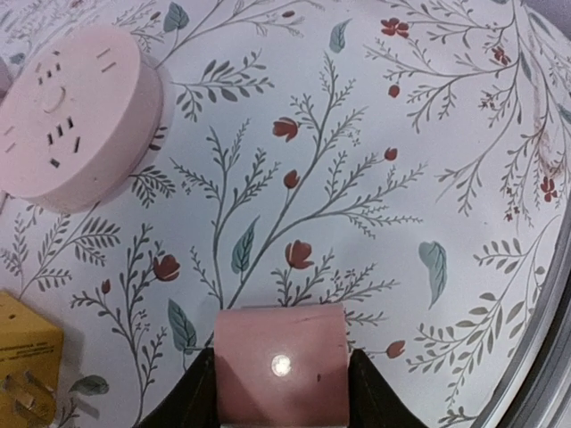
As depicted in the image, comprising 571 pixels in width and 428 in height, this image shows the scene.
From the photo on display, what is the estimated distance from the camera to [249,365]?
0.084 metres

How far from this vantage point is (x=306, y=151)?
0.434ft

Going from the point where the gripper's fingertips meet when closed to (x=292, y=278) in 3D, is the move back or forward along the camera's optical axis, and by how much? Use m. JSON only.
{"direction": "forward", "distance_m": 0.027}

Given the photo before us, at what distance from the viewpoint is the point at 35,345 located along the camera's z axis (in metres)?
0.093

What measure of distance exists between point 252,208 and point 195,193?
0.087 feet

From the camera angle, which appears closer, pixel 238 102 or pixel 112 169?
pixel 112 169

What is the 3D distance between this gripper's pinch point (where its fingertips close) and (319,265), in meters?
0.044

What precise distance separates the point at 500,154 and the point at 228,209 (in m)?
0.140

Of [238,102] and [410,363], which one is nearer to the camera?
[410,363]

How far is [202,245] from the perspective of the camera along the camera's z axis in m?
0.124

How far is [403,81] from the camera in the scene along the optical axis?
5.56 inches

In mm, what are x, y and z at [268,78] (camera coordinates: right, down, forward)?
(-7, -66, 143)

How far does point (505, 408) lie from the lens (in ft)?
0.329

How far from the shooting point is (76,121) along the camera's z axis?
0.108 meters

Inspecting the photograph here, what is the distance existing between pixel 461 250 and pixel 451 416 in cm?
7.8

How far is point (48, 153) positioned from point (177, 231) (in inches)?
2.76

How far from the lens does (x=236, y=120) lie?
0.450 ft

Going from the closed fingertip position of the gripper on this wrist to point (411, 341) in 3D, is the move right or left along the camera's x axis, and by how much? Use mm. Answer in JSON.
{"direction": "right", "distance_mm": 53}

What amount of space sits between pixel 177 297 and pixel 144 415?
60 millimetres

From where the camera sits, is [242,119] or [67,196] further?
[242,119]

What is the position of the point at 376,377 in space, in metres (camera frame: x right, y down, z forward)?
(0.026, 0.047, 0.074)

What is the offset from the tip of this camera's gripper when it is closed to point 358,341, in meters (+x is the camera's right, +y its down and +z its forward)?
(0.030, 0.000, 0.020)

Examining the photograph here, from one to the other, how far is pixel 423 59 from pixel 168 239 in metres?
0.163

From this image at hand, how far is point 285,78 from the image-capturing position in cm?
14.2

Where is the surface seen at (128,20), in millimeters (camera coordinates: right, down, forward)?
(-104, -127, 161)
